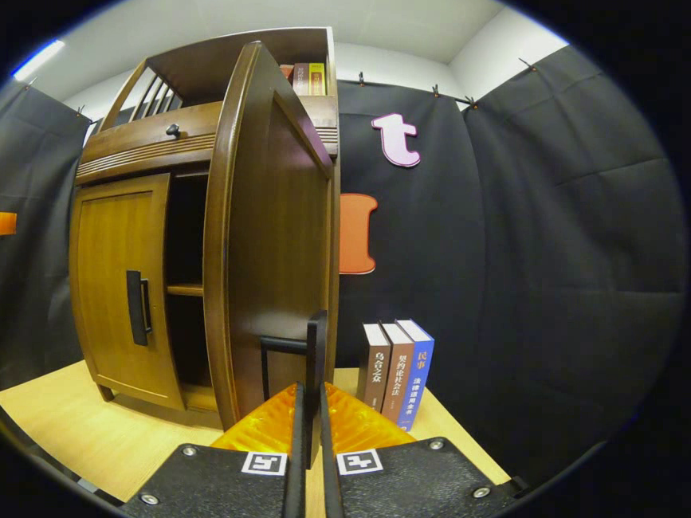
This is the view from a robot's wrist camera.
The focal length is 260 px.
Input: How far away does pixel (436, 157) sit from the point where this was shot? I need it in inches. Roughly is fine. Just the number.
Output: 38
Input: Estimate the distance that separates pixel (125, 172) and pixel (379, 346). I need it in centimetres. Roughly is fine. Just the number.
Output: 59
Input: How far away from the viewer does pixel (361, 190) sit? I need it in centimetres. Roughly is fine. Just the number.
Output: 93
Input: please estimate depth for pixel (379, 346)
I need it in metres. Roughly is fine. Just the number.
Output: 0.43
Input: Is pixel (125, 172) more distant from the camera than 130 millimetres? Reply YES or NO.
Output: YES
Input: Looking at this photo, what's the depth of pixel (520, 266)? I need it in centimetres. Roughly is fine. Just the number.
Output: 80
